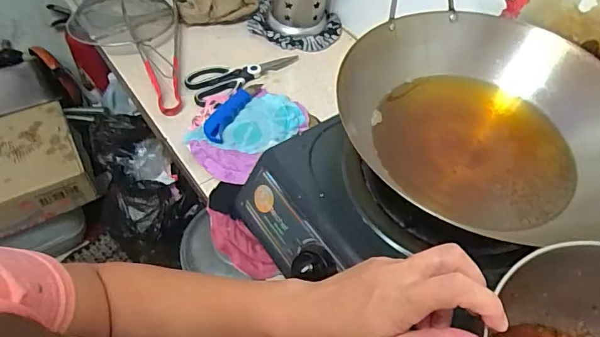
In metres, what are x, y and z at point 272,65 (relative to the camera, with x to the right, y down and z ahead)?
(-0.047, -0.177, 0.768)

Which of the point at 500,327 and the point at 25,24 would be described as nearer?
the point at 500,327

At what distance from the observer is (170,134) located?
667 mm

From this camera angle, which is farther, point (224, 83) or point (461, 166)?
point (224, 83)

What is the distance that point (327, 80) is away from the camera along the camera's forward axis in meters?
0.743

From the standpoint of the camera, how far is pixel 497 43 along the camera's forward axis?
530 mm

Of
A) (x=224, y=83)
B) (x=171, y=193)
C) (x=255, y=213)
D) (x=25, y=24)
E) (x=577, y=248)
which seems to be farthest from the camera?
(x=25, y=24)

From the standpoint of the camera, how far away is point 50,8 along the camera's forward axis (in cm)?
140.0

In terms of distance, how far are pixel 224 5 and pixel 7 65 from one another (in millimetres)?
876

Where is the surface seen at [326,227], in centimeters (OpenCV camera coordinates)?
(2.9, 6.3, 48.5)

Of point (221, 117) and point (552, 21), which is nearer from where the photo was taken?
point (552, 21)

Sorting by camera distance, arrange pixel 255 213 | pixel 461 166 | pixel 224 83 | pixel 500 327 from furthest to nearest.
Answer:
pixel 224 83 → pixel 255 213 → pixel 461 166 → pixel 500 327

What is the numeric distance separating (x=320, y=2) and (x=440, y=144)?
40.0cm

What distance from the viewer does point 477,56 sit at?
54.0cm

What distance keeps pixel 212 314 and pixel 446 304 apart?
173 millimetres

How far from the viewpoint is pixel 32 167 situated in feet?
3.811

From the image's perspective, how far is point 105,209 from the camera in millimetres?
1303

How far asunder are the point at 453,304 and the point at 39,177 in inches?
46.06

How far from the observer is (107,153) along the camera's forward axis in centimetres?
113.3

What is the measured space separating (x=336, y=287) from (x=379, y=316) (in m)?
0.044

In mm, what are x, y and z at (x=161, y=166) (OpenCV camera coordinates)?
(-352, -4, 1141)

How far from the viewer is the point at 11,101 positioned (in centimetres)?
140.2

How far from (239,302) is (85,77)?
148.4 centimetres
